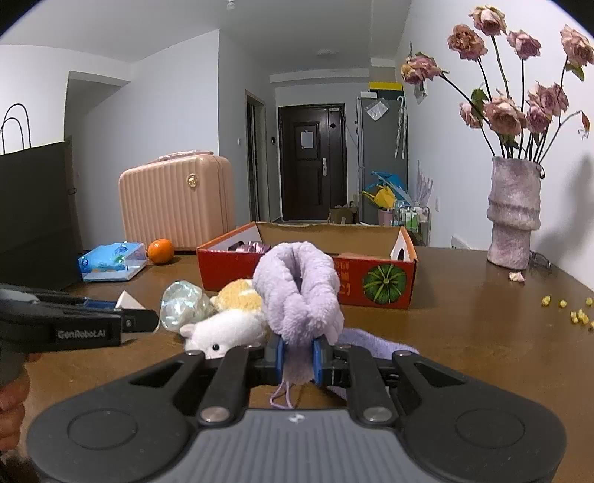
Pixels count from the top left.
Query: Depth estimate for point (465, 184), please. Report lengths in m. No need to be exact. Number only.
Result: 1.2
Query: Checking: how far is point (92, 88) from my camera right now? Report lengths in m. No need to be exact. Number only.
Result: 2.6
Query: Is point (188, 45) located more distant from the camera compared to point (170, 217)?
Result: Yes
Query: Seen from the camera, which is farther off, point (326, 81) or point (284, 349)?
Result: point (326, 81)
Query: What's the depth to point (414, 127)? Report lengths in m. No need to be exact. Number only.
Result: 2.3
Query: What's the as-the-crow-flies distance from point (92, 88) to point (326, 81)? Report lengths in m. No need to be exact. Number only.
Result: 3.9
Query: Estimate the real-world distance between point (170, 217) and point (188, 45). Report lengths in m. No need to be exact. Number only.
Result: 3.1
